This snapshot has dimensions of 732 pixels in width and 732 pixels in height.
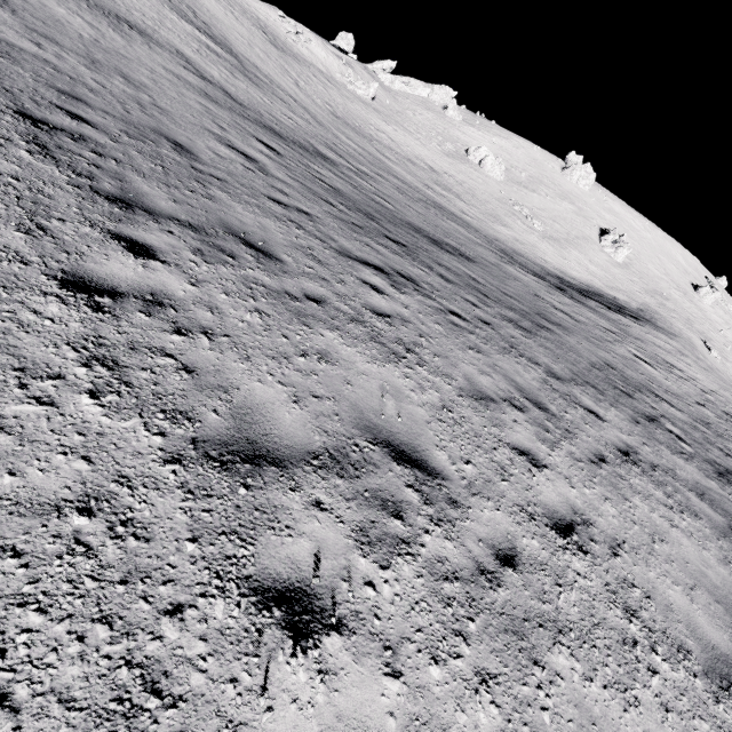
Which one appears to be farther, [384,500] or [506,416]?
[506,416]

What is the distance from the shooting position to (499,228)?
4300 cm

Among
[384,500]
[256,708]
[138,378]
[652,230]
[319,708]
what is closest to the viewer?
[256,708]

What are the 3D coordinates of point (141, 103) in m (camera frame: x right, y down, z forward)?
(-5.45, -6.36, 8.87)

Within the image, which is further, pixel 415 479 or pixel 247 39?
pixel 247 39

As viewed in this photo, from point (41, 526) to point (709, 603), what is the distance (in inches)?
297

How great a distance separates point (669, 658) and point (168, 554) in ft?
16.7

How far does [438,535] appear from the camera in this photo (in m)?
3.42

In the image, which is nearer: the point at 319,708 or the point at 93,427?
the point at 319,708

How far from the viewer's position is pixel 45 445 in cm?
229

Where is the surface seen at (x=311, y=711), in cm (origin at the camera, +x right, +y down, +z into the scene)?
(-30, 193, 204)

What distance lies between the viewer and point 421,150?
162ft

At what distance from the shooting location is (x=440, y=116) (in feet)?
223

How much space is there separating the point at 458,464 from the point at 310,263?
168 inches

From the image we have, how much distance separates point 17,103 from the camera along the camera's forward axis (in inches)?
215

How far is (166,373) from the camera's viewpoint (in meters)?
3.15

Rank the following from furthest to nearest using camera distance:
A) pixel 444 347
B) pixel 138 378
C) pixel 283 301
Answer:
1. pixel 444 347
2. pixel 283 301
3. pixel 138 378

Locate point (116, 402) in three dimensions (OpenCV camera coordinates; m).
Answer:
(-1.86, 0.27, 2.73)

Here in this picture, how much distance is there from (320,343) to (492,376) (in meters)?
3.67

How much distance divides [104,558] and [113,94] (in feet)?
34.3

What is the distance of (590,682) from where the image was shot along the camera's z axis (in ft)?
10.3

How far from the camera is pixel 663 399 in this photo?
1352 centimetres

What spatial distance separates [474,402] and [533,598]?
2.77 meters
